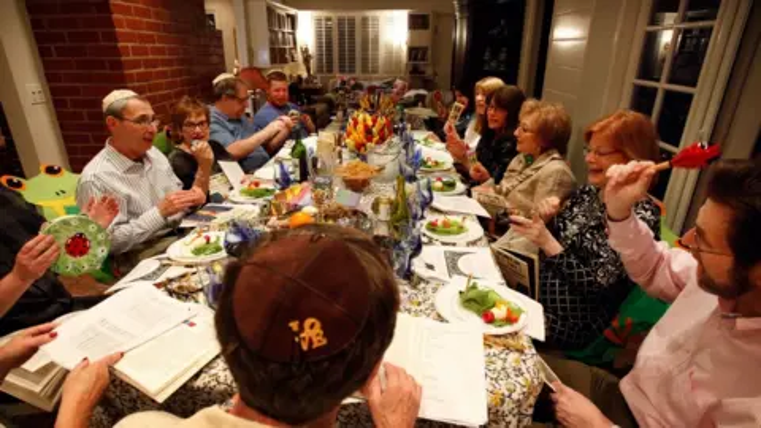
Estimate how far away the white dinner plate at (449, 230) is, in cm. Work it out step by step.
Edge pixels: (421, 228), (483, 231)
Physical size ≈ 23.8 cm
Size in the image = √((483 − 421)² + (231 − 228)²) = 62 px
Focal length ≈ 410 px
Depth = focal length × physical size / size in the image = 410 × 23.8 / 62 = 157.4 cm
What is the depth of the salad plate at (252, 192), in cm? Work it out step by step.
Edge pixels: (229, 192), (275, 193)
Physical size ≈ 22.8 cm
Size in the image = √((275 − 229)² + (193 − 192)²) = 46 px
Depth = focal length × physical size / size in the image = 410 × 22.8 / 46 = 203.2 cm
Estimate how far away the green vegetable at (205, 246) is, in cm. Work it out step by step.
Edge pixels: (190, 251), (222, 243)
Physical size ≈ 11.0 cm
Size in the image = √((222 − 190)² + (251 − 243)²) = 33 px
Depth = focal length × physical size / size in the image = 410 × 11.0 / 33 = 136.7 cm
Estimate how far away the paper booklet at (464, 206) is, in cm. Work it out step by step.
Edge pixels: (430, 204), (487, 210)
Physical size ≈ 26.3 cm
Size in the image = √((487 − 430)² + (210 − 204)²) = 57 px
Depth = focal length × physical size / size in the image = 410 × 26.3 / 57 = 189.2 cm
